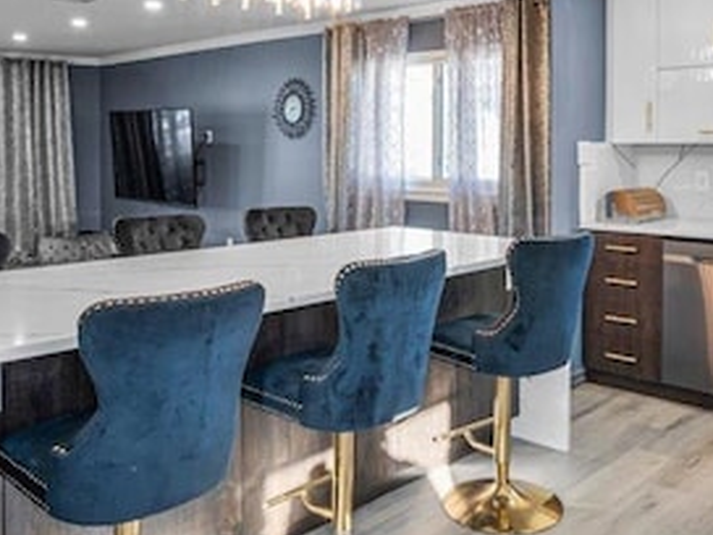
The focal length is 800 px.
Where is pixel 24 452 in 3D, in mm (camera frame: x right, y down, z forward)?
(-767, 416, 2009)

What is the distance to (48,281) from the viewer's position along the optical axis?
2.71 m

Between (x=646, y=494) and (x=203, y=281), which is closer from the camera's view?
(x=203, y=281)

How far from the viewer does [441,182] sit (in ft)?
20.0

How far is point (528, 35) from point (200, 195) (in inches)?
171

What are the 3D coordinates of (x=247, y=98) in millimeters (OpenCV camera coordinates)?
(-1048, -1669, 7759)

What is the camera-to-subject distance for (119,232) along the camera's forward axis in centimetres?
386

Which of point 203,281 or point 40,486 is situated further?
point 203,281

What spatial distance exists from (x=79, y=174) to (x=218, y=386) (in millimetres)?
8926

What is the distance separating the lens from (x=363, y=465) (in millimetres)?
3218

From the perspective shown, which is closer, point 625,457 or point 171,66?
point 625,457

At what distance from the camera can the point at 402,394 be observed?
2426 millimetres

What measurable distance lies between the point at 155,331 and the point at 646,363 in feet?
10.8

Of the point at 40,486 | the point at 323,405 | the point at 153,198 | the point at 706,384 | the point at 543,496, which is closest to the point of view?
the point at 40,486

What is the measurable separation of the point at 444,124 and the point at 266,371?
3761 mm

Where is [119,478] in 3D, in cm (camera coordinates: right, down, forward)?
(-51, 44, 186)

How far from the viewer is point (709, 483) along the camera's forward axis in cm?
335

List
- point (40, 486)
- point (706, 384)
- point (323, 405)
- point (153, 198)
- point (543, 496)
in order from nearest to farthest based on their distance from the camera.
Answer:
point (40, 486), point (323, 405), point (543, 496), point (706, 384), point (153, 198)

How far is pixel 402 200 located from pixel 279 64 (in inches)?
81.5

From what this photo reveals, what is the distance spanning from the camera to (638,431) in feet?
12.9

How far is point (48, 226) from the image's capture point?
978 cm

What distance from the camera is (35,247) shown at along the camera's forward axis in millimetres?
9319

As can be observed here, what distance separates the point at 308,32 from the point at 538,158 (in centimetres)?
279
